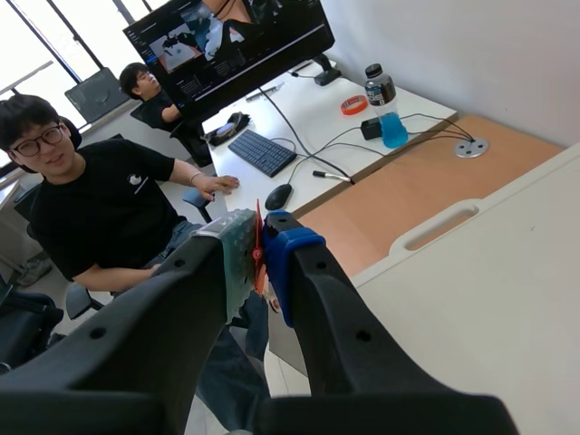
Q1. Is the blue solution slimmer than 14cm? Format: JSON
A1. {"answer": true}

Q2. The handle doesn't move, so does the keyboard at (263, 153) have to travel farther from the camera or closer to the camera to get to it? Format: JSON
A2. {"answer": "closer"}

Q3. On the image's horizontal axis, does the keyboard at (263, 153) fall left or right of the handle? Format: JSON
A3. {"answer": "left"}

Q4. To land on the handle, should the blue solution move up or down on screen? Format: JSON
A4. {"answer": "down"}

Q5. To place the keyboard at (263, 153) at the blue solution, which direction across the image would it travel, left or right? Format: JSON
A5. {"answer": "right"}

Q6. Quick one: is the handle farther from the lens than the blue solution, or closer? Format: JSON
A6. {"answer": "closer"}

